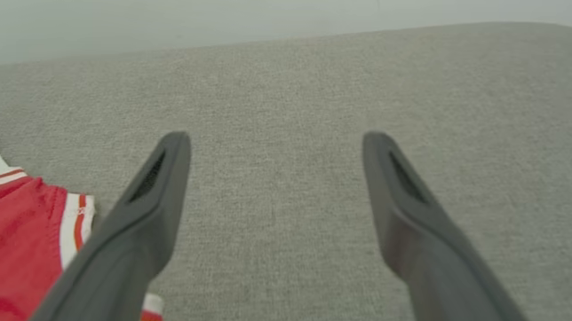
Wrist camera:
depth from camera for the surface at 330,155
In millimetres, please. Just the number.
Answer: 268
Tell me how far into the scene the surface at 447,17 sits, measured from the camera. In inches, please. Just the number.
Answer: 22.9
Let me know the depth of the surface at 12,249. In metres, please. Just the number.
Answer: 0.222
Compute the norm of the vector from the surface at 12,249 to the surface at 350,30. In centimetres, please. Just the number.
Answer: 48.9
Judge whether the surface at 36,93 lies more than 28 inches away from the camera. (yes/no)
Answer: no
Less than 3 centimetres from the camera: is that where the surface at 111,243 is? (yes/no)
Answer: no
